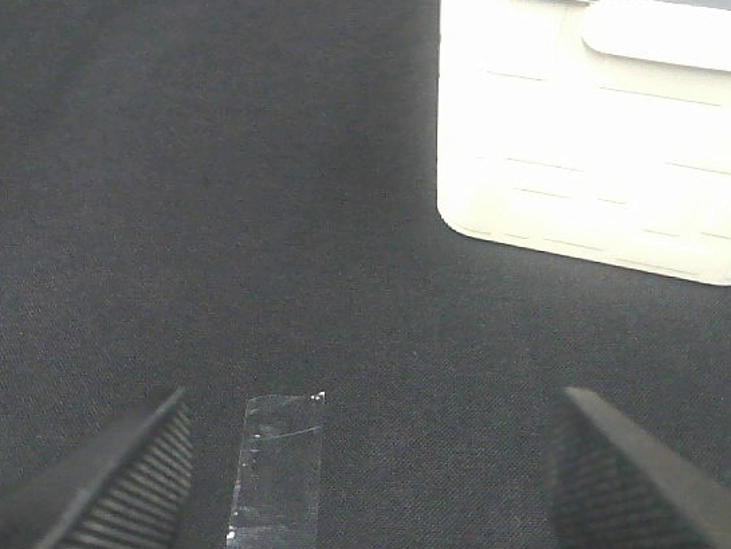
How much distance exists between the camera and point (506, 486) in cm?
34.4

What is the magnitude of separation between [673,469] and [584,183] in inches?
12.21

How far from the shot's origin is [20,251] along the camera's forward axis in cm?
43.0

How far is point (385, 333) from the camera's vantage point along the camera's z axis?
0.397 metres

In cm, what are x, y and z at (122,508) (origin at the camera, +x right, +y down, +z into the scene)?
(-3.2, 3.1, 9.0)

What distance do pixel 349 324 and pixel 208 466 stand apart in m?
0.111

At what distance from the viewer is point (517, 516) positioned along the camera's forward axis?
0.335 m

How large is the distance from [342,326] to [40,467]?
0.572 ft

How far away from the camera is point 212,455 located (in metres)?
0.355

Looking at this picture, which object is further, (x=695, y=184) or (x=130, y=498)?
(x=695, y=184)

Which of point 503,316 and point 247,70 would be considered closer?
point 503,316

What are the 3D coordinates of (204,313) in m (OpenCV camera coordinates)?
(-0.097, 0.023, 0.405)

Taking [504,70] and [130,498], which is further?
[504,70]

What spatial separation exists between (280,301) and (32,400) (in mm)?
145

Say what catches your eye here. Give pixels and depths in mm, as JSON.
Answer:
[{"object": "white bin", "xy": [617, 125], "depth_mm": 341}]

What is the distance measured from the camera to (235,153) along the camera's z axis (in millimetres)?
486

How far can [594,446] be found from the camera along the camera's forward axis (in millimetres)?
99

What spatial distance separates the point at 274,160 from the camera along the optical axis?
0.483m
